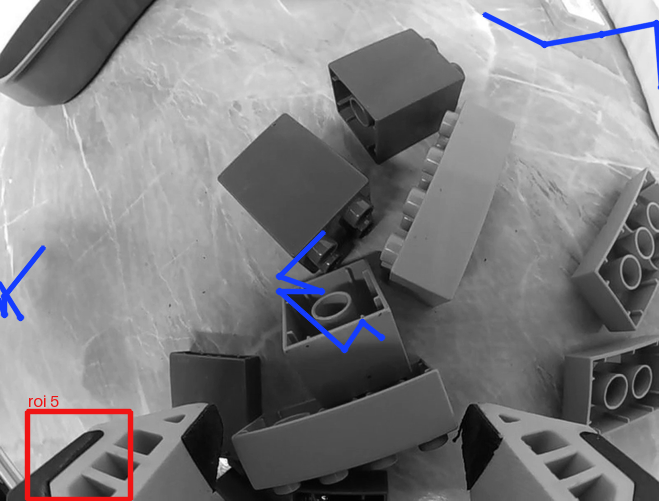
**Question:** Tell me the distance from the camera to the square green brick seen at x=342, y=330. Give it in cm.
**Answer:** 9.1 centimeters.

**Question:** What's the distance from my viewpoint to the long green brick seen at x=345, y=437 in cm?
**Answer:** 8.4 centimeters.

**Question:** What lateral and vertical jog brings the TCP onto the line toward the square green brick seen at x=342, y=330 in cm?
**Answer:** Left: 0.1 centimeters; up: 2.5 centimeters.

